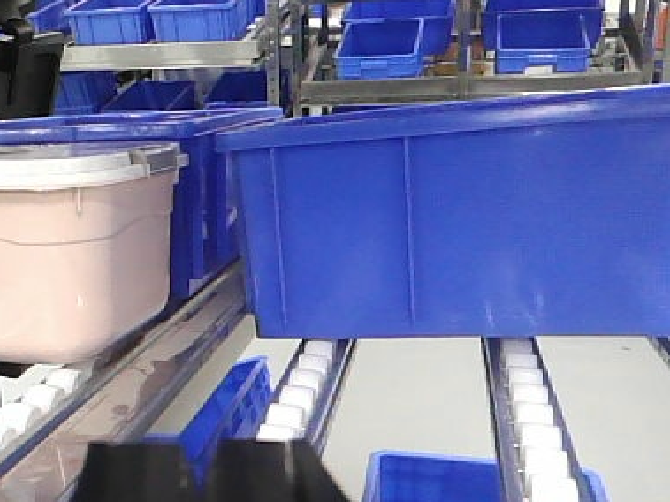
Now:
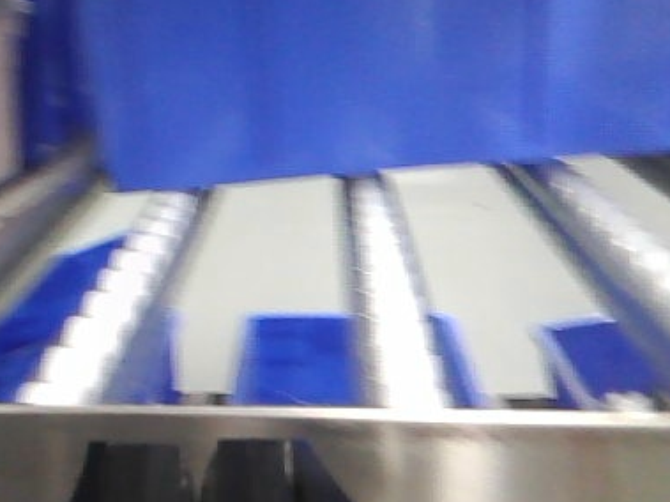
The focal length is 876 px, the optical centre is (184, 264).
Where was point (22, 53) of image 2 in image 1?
[179, 203]
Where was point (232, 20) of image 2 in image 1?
[379, 184]
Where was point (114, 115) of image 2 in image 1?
[261, 265]
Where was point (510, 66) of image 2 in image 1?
[661, 239]
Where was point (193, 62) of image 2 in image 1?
[339, 220]
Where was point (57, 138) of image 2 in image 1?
[203, 273]
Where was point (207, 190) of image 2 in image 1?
[347, 338]
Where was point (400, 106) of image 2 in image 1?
[545, 272]
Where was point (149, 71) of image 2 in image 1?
[297, 226]
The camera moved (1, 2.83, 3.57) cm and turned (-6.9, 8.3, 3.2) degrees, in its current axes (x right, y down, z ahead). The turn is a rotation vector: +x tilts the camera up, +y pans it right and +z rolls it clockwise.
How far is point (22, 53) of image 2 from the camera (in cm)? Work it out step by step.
Match in image 1: (179, 203)
Lens distortion: small
Corrected for the turn = (179, 203) rotated by (6.9, -8.3, -3.2) degrees = (43, 98)
Disparity in y = 98 - 53 = 45 px
Pixels from centre = 98 - 264 = -166 px
Depth = (focal length * move down - pixels from centre * move ahead) / disparity = (876 * 2.83 - (-166) * 3.57) / 45 = (2479.08 - (-592.62)) / 45 = 3071.7 / 45 = 68.3 cm
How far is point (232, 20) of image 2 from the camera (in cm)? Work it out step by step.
Match in image 1: (379, 184)
Lens distortion: small
Corrected for the turn = (379, 184) rotated by (6.9, -8.3, -3.2) degrees = (244, 71)
Disparity in y = 71 - 20 = 51 px
Pixels from centre = 71 - 264 = -193 px
Depth = (focal length * move down - pixels from centre * move ahead) / disparity = (876 * 2.83 - (-193) * 3.57) / 51 = (2479.08 - (-689.01)) / 51 = 3168.09 / 51 = 62.1 cm
